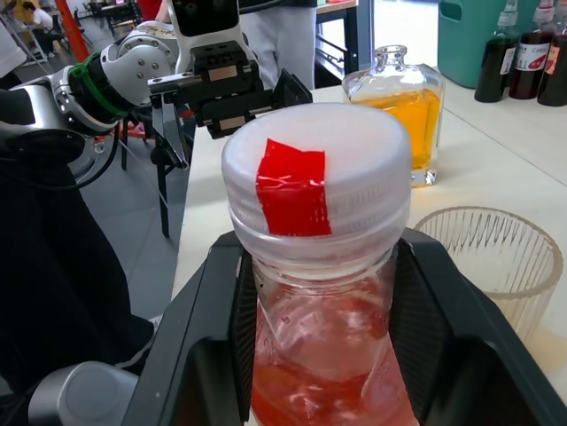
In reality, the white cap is 1.4 in wide.
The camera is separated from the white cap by 2.2 in.
